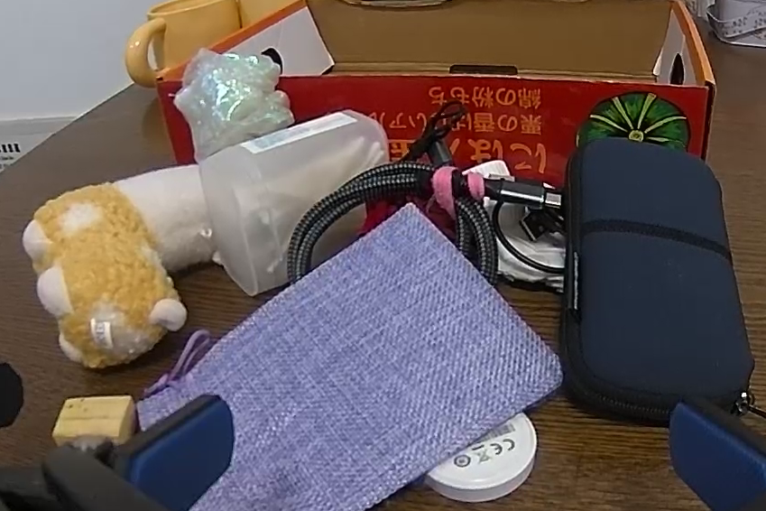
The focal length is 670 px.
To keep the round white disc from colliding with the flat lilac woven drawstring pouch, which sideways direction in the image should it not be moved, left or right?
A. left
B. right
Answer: A. left
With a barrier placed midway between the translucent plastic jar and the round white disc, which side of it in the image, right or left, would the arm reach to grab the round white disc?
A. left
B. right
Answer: B. right
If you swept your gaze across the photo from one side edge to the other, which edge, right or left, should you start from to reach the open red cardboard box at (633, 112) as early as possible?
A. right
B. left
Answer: A. right
